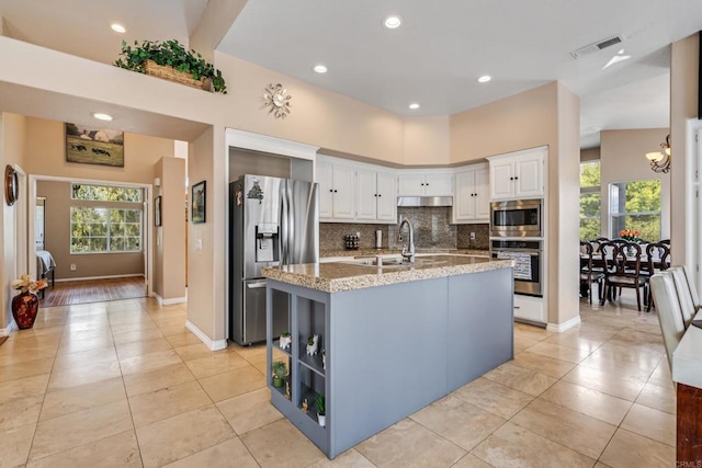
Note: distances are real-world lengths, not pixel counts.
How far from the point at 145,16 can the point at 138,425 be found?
13.2ft

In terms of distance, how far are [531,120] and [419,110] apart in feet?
5.06

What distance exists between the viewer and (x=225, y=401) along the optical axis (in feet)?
7.69

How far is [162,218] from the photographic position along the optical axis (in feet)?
18.2

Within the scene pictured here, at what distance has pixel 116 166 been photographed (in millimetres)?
6410

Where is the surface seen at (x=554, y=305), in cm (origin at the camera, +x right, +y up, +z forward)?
(244, -85, 399)

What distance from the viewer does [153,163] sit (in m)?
6.63

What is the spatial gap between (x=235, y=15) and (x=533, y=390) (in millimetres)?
3870

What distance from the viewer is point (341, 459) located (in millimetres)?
1724

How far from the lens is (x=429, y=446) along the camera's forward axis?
72.0 inches

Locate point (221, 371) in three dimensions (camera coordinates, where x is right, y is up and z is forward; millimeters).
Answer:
(-1115, -1176, 2859)

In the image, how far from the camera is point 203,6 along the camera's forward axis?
11.7 ft

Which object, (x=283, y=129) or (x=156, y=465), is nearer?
(x=156, y=465)

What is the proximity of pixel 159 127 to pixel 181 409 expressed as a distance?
2.71 metres

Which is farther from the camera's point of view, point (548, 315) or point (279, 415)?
point (548, 315)

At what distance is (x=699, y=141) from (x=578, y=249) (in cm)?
164

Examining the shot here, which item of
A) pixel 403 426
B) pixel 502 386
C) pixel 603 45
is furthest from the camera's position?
pixel 603 45

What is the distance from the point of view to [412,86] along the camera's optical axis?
13.7 ft

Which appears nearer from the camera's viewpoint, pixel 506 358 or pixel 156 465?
pixel 156 465

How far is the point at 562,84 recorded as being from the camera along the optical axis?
13.1 feet

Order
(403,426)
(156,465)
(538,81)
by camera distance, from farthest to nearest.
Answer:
(538,81)
(403,426)
(156,465)

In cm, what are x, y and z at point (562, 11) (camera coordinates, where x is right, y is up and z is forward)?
(173, 183, 273)

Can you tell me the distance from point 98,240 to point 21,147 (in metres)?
4.16
